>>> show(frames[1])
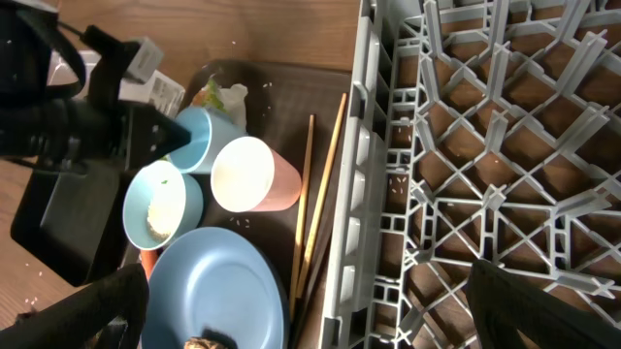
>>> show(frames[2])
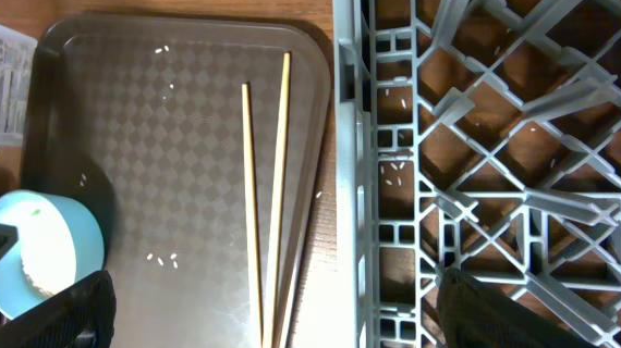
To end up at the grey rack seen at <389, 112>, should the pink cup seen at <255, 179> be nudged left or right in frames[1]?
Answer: Right.
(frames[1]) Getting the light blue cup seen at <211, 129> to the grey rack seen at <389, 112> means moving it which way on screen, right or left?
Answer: Right.
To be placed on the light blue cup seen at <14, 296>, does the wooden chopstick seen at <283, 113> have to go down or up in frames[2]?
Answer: Down.
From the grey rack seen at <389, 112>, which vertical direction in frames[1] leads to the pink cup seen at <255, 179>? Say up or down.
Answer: Down.
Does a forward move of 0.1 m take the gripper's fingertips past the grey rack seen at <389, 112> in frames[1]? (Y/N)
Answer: N.
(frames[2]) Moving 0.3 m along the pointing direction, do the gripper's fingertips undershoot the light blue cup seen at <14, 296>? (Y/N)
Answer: N.
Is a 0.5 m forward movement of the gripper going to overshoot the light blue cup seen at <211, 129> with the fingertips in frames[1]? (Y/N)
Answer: Y.
